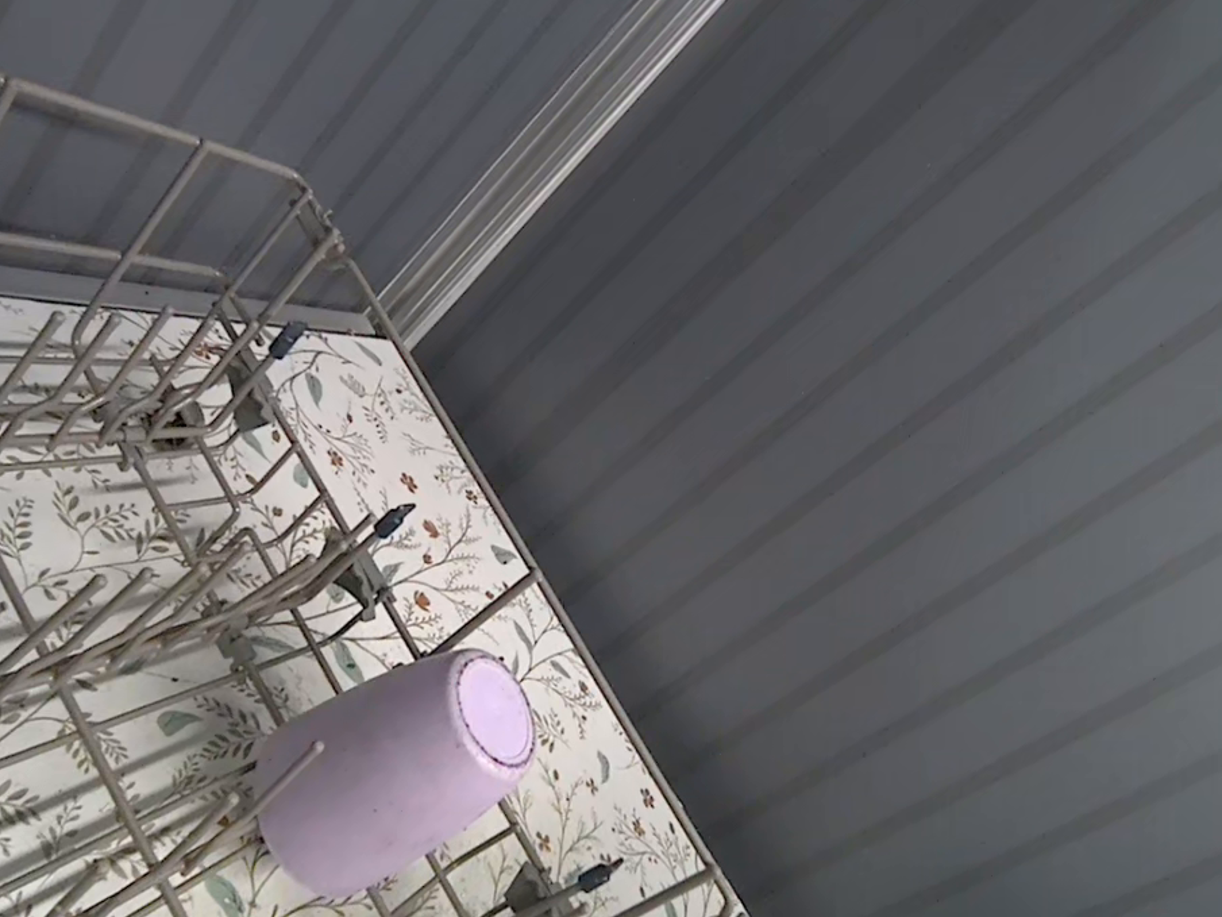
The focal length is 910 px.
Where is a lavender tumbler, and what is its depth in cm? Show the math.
Pixel: (423, 740)
Endpoints: (265, 839), (524, 696)
Apparent size = sqrt((524 - 265)^2 + (839 - 696)^2) = 296 px
Actual size ≈ 12.1 cm
Distance from the camera = focal length * actual size / apparent size = 910 * 12.1 / 296 = 37.2 cm
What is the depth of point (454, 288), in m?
0.814
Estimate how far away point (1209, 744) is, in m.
0.601
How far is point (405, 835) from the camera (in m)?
0.359
